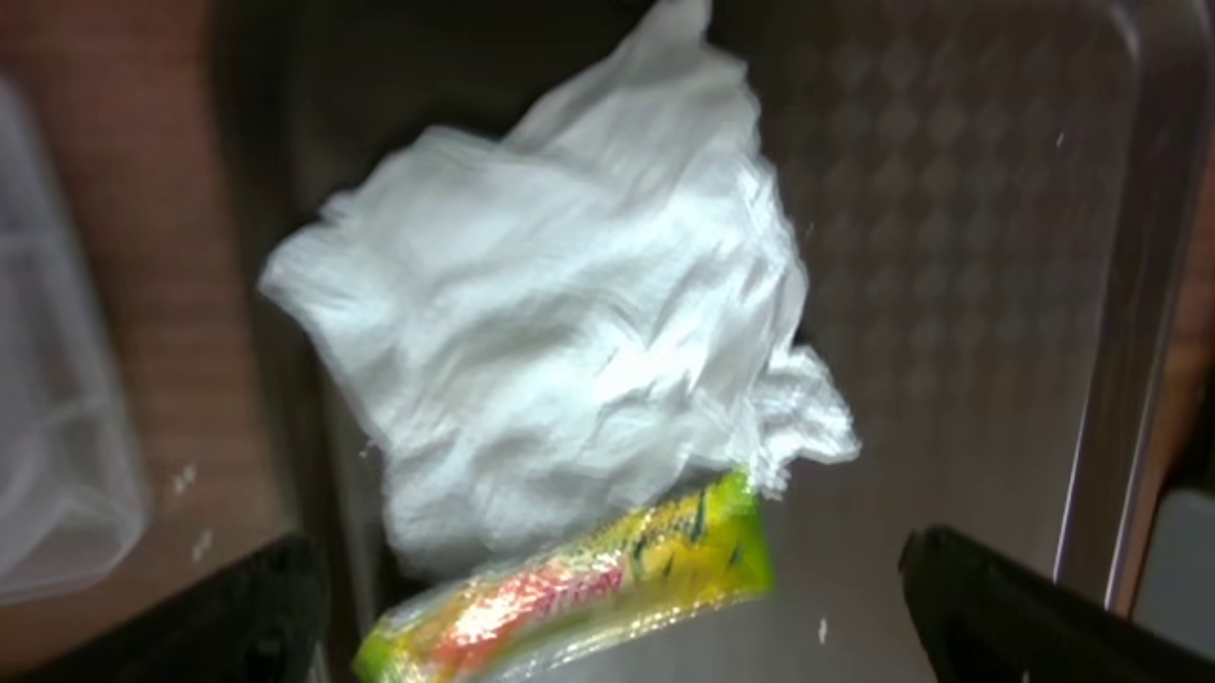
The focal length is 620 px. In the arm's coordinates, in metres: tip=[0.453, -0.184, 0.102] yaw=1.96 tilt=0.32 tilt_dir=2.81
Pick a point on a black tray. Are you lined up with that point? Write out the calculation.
Black tray: pixel (984, 124)
Going straight down, the gripper lands at: (545, 393)
Error right in the picture ≈ 0.149 m
Error up in the picture ≈ 0.082 m
Picture right, in the arm's axes = (cos(yaw), sin(yaw)) = (cos(1.96), sin(1.96)) = (-0.379, 0.925)
Picture up, in the arm's axes = (-sin(yaw), cos(yaw)) = (-0.925, -0.379)
Move = error right × picture right + error up × picture up = 0.149 × (-0.379, 0.925) + 0.082 × (-0.925, -0.379) = (-0.132, 0.107) m
Target = tip + move = (0.453, -0.184) + (-0.132, 0.107) = (0.321, -0.077) m
Distance to move = √((-0.132)² + 0.107²) = 0.170 m
Lined up (within 0.02 m)? 0.170 ≥ 0.02, so no
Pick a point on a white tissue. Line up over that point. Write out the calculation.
White tissue: pixel (542, 293)
Going straight down, the gripper lands at: (545, 393)
Error right in the picture ≈ 0.000 m
Error up in the picture ≈ 0.029 m
Picture right, in the arm's axes = (cos(yaw), sin(yaw)) = (cos(1.96), sin(1.96)) = (-0.379, 0.925)
Picture up, in the arm's axes = (-sin(yaw), cos(yaw)) = (-0.925, -0.379)
Move = error right × picture right + error up × picture up = 0.000 × (-0.379, 0.925) + 0.029 × (-0.925, -0.379) = (-0.027, -0.011) m
Target = tip + move = (0.453, -0.184) + (-0.027, -0.011) = (0.426, -0.195) m
Distance to move = √((-0.027)² + (-0.011)²) = 0.029 m
Lined up already (within 0.02 m)? 0.029 ≥ 0.02, so no
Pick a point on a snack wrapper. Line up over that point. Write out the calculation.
Snack wrapper: pixel (672, 562)
Going straight down, the gripper lands at: (545, 393)
Error right in the picture ≈ 0.040 m
Error up in the picture ≈ -0.058 m
Picture right, in the arm's axes = (cos(yaw), sin(yaw)) = (cos(1.96), sin(1.96)) = (-0.379, 0.925)
Picture up, in the arm's axes = (-sin(yaw), cos(yaw)) = (-0.925, -0.379)
Move = error right × picture right + error up × picture up = 0.040 × (-0.379, 0.925) + (-0.058) × (-0.925, -0.379) = (0.038, 0.059) m
Target = tip + move = (0.453, -0.184) + (0.038, 0.059) = (0.491, -0.125) m
Distance to move = √(0.038² + 0.059²) = 0.070 m
Lined up already (within 0.02 m)? 0.070 ≥ 0.02, so no
